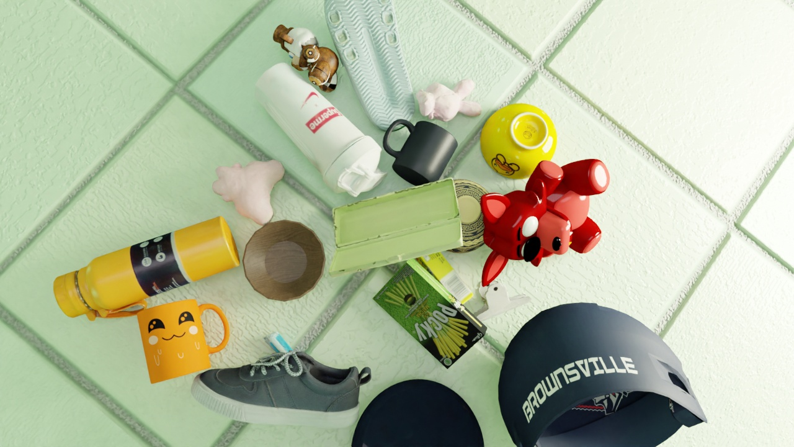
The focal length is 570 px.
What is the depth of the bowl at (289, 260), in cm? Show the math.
Edge pixels: (242, 260), (325, 260)
True size ~ 12.0 cm
Size in the image = 325 - 242 = 83 px
Distance = focal length * true size / size in the image = 570 * 12.0 / 83 = 82.4 cm
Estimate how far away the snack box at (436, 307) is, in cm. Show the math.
Edge pixels: (392, 276), (470, 348)
True size ~ 15.2 cm
Size in the image = sqrt((470 - 392)**2 + (348 - 276)**2) = 106 px
Distance = focal length * true size / size in the image = 570 * 15.2 / 106 = 81.7 cm
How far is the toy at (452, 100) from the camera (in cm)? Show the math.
Edge pixels: (415, 97), (474, 85)
True size ~ 9.4 cm
Size in the image = sqrt((474 - 415)**2 + (97 - 85)**2) = 60 px
Distance = focal length * true size / size in the image = 570 * 9.4 / 60 = 89.3 cm
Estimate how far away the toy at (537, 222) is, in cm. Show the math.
Edge pixels: (601, 161), (482, 285)
True size ~ 24.5 cm
Size in the image = sqrt((601 - 482)**2 + (285 - 161)**2) = 172 px
Distance = focal length * true size / size in the image = 570 * 24.5 / 172 = 81.2 cm
